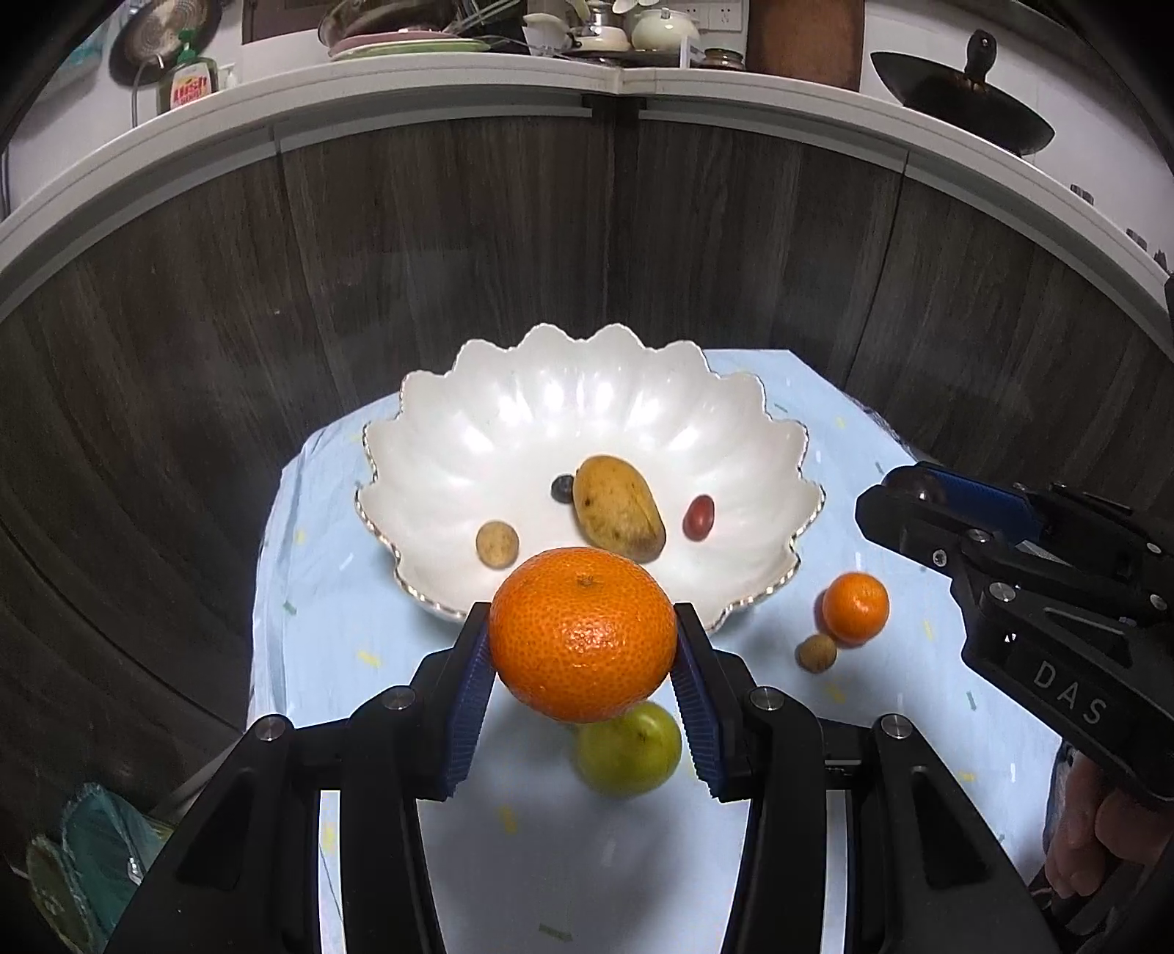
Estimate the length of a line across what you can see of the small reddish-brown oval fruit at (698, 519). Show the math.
Physical size ≈ 3.2 cm
Edge pixels: (692, 540), (707, 495)
Apparent size = √((707 - 692)² + (540 - 495)²) = 47 px
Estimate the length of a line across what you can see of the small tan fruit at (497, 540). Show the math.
Physical size ≈ 2.8 cm
Edge pixels: (497, 520), (497, 569)
Apparent size = 569 - 520 = 49 px
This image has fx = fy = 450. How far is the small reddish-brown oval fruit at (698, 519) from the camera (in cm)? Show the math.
Distance = focal length · physical size / apparent size = 450 · 3.2 / 47 = 30.6 cm
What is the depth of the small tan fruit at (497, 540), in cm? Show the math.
Distance = focal length · physical size / apparent size = 450 · 2.8 / 49 = 25.7 cm
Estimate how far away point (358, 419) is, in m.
0.374
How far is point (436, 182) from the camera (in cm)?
35.6
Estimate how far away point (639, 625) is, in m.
0.094
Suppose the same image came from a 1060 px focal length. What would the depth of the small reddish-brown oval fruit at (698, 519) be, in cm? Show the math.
Distance = focal length · physical size / apparent size = 1060 · 3.2 / 47 = 72.2 cm
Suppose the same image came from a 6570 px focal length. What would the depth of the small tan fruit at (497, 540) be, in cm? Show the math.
Distance = focal length · physical size / apparent size = 6570 · 2.8 / 49 = 375.4 cm
